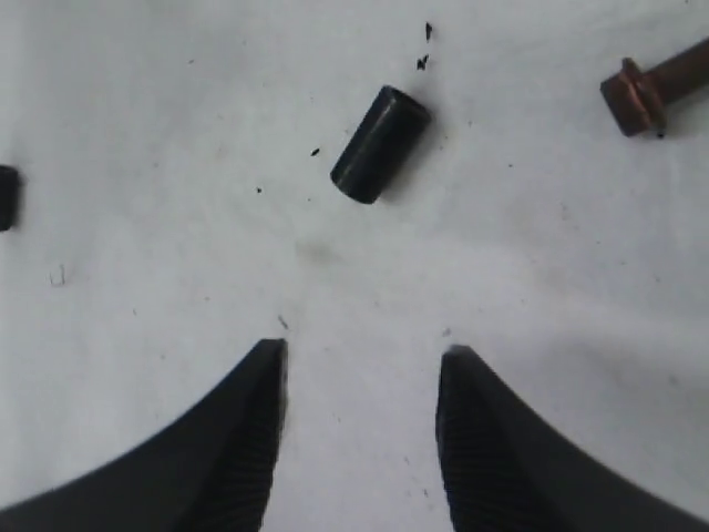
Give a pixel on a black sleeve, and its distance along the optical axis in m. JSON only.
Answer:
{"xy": [379, 145], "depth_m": 0.182}

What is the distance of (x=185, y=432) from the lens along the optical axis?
8.0cm

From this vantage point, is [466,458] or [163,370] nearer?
[466,458]

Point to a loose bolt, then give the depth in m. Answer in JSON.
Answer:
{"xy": [655, 83], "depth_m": 0.145}

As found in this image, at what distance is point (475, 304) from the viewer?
18.0 centimetres

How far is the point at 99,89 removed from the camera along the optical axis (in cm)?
27.8

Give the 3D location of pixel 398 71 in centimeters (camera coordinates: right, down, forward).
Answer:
(1.3, -6.2, 19.5)

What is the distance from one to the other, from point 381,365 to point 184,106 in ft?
0.48

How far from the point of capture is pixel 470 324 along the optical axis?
18.1 cm

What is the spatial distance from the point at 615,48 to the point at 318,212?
11.4 cm

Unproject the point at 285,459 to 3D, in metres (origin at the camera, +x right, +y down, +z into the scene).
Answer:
(-0.031, 0.088, 0.221)

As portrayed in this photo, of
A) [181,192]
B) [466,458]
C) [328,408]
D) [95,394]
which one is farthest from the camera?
[95,394]

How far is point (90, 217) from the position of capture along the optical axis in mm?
282

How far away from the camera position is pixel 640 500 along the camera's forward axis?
69 mm

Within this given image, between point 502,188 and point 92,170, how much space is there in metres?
0.21

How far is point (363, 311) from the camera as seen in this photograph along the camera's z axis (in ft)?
0.66

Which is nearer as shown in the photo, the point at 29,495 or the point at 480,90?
the point at 480,90

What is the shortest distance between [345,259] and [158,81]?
0.432ft

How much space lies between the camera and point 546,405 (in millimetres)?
168
